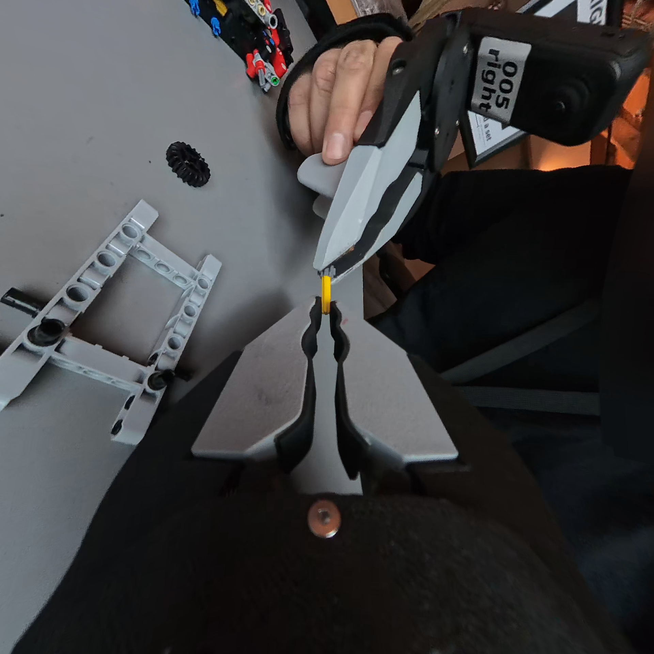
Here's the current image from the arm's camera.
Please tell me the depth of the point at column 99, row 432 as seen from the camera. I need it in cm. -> Along the camera's viewing axis, the point at column 99, row 432 is 8.6cm out.
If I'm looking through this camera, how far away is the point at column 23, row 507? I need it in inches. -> In this image, the depth of the point at column 23, row 507 is roughly 2.7in.
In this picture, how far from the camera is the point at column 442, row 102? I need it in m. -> The z-distance from the camera to the point at column 442, row 102 is 0.155m.
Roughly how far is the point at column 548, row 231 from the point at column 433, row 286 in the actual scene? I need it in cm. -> The estimated distance from the point at column 433, row 286 to the point at column 548, row 231 is 11.8cm.
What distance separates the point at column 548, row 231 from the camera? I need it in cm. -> The range from the camera to the point at column 548, row 231 is 27.4cm.
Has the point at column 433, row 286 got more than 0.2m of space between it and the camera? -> yes
